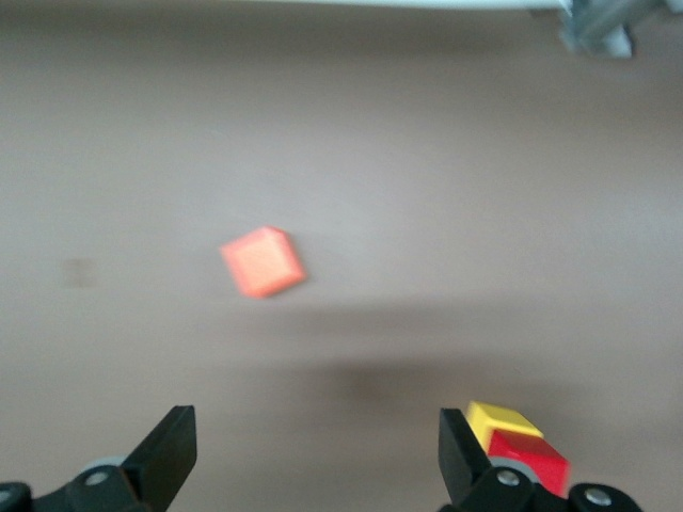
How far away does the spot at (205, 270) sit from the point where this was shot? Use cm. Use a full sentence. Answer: By my estimate, the spot at (205, 270) is 41.7 centimetres from the camera.
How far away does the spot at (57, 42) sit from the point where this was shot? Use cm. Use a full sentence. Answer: By my estimate, the spot at (57, 42) is 41.0 centimetres from the camera.
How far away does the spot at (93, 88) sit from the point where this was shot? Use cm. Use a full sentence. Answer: By my estimate, the spot at (93, 88) is 41.1 centimetres from the camera.
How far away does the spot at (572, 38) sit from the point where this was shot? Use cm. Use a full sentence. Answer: By my estimate, the spot at (572, 38) is 42.4 centimetres from the camera.
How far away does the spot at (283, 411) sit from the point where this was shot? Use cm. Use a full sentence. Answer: By my estimate, the spot at (283, 411) is 42.2 centimetres from the camera.
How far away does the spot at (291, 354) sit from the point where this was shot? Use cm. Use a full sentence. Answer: By my estimate, the spot at (291, 354) is 42.1 centimetres from the camera.
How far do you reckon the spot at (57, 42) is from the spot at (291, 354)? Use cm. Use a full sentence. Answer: The spot at (57, 42) and the spot at (291, 354) sit about 39.2 centimetres from each other.
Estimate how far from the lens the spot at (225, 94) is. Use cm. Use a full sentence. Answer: The distance between the lens and the spot at (225, 94) is 41.5 centimetres.
